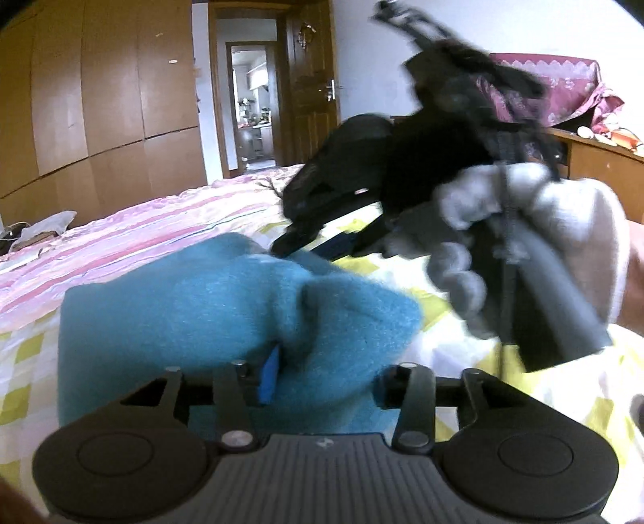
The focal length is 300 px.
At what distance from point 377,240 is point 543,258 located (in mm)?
126

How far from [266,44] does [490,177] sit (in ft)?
14.780

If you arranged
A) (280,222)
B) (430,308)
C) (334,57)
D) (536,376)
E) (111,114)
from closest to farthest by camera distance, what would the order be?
(536,376), (430,308), (280,222), (111,114), (334,57)

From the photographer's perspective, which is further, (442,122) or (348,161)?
(348,161)

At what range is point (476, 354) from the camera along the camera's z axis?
0.751ft

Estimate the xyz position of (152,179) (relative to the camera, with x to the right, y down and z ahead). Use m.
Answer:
(-1.200, -0.701, 1.779)

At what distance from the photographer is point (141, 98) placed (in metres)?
1.481

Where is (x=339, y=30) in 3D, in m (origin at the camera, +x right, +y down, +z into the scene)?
(0.131, -2.082, 1.864)

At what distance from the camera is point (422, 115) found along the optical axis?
12.5 cm

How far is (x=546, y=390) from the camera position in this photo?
0.590 ft

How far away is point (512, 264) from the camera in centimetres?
10.7

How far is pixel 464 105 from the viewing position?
0.348 feet

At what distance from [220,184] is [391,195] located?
3.390ft

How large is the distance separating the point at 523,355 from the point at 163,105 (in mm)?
2276

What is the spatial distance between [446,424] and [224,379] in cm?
16.2

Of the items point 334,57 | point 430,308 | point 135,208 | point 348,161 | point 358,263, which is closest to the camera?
point 348,161

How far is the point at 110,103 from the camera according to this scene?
1.356 metres

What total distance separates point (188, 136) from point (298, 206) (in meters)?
2.131

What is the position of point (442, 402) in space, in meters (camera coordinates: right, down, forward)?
(0.041, 0.042, 0.091)

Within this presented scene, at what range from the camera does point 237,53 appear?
10.481 feet

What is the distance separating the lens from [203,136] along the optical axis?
201.5 centimetres

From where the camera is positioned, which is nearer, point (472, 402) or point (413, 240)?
point (472, 402)

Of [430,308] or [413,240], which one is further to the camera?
[430,308]
